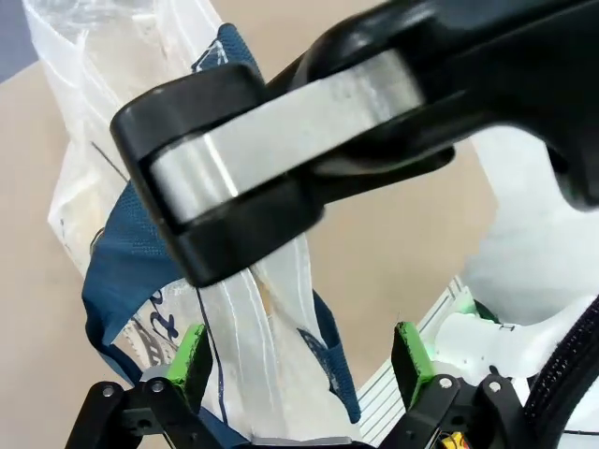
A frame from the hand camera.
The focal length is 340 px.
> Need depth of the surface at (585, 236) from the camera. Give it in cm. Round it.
64 cm
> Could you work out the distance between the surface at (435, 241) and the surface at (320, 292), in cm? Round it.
25 cm
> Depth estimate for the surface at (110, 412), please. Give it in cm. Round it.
8 cm
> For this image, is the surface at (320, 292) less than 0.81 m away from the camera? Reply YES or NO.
YES
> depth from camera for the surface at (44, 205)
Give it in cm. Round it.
29 cm
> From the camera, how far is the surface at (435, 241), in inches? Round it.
22 in
